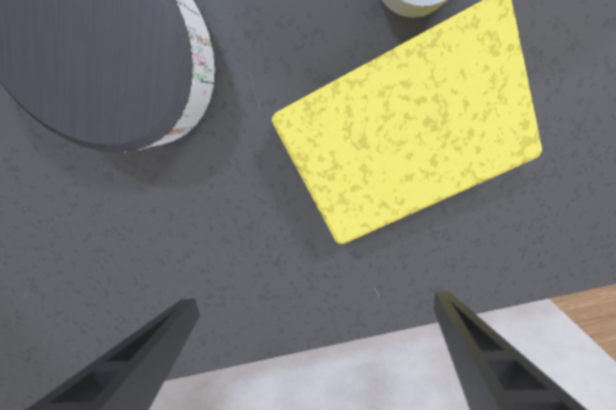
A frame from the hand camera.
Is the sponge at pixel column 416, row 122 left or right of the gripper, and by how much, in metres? right by 0.042
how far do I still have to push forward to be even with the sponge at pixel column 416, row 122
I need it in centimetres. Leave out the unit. 7.8
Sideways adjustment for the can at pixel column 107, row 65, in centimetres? left by 8.7
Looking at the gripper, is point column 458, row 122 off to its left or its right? right
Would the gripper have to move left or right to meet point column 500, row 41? right
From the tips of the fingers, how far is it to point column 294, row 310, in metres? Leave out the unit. 0.134
